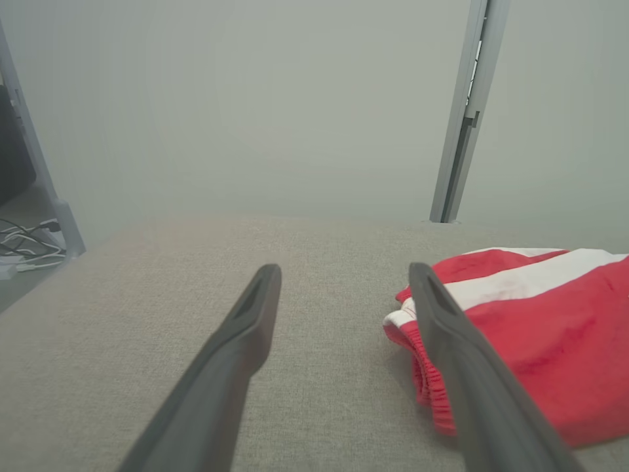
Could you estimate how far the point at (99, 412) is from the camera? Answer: approx. 21 centimetres
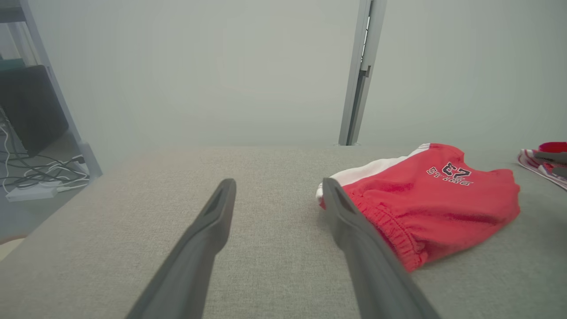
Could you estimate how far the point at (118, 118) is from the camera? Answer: approx. 74 centimetres
